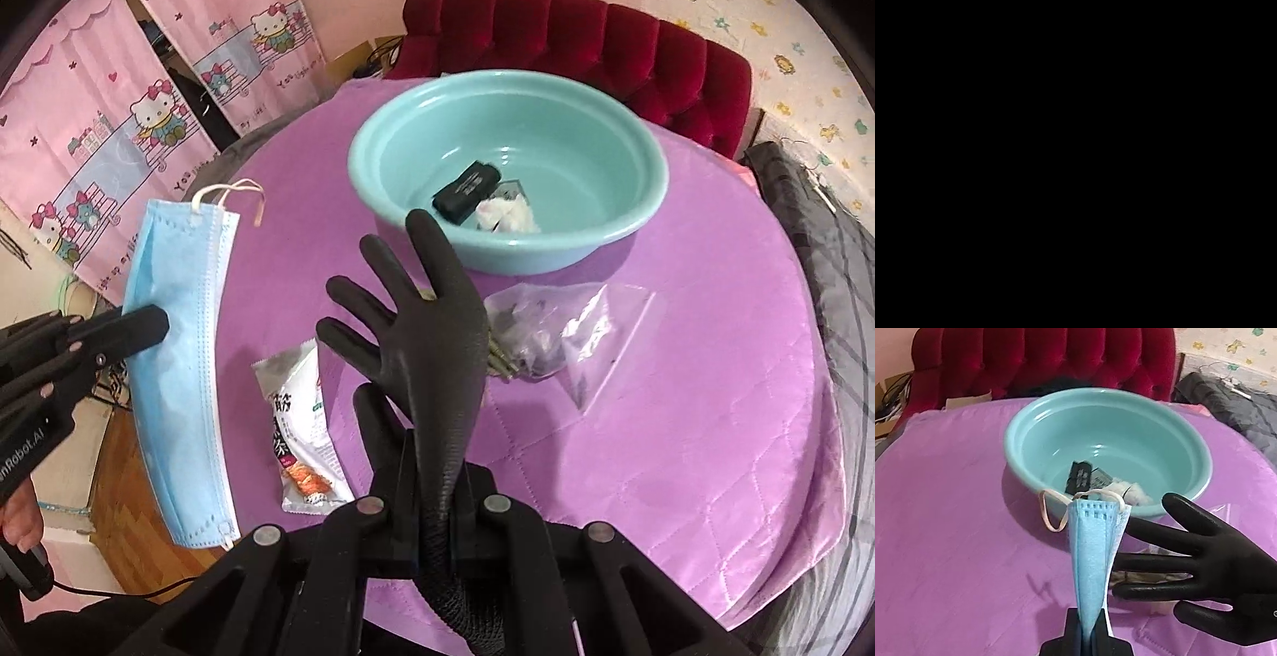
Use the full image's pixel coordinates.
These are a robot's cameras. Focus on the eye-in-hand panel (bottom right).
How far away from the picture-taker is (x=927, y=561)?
31.0 centimetres

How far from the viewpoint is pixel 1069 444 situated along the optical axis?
17.84 inches

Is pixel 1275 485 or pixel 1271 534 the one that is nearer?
pixel 1271 534

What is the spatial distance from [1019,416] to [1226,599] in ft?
1.098

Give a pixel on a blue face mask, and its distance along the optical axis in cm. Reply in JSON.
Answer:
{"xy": [1092, 559], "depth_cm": 11.6}

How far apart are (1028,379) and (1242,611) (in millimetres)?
1214

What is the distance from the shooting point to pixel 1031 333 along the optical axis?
3.552 feet

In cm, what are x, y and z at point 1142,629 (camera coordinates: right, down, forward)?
(7.4, 14.9, 27.0)

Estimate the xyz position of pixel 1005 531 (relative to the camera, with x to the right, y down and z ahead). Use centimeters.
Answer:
(-9.3, 5.0, 35.2)

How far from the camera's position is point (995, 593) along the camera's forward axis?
11.46 inches

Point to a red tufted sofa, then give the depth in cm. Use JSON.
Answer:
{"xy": [1042, 352], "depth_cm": 112.7}

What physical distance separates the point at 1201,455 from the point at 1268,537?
180 millimetres

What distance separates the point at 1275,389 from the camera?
1464 millimetres

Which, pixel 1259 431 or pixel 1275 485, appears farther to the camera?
pixel 1259 431

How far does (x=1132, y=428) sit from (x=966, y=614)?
37.4 centimetres

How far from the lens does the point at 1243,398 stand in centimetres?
126.7

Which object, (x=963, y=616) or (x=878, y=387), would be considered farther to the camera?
(x=878, y=387)

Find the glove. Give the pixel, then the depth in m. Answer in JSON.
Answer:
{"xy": [1199, 554], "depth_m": 0.189}

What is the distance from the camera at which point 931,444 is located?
0.468m

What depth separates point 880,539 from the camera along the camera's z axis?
322mm
